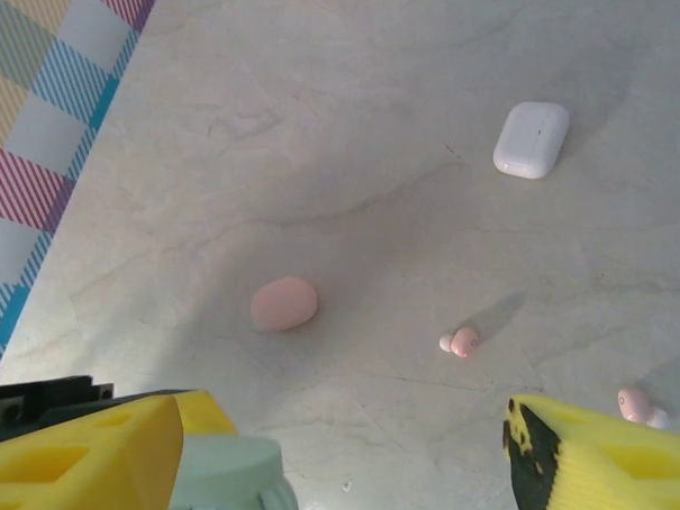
Input: Can you tell me which is farther away, the white case at pixel column 531, row 138 or the pink case at pixel column 284, row 302?
Output: pink case
Input: Between the pink case at pixel column 284, row 302 and the white case at pixel column 531, row 138, what's the distance, in cm?
Output: 23.3
Input: Give me the range from the camera to the spot at pixel column 603, row 215. In cm, please.
Output: 31.1
Input: Work out how far the spot at pixel column 544, row 354 is from the camera's viewpoint. In cm, please.
Output: 30.3
Input: I need to know if the spot at pixel column 572, row 189 is closer than 20 cm to the camera. Yes or no?
Output: No
Input: What's the z-distance of the spot at pixel column 196, row 197 from the camera, in cm?
Output: 49.7
Input: What's the depth of the spot at pixel column 505, row 125 in this frame, in cm?
Output: 34.5
Input: Work out which of the spot at pixel column 488, row 342 and the spot at pixel column 155, row 290 is closer to the camera.
Output: spot at pixel column 488, row 342
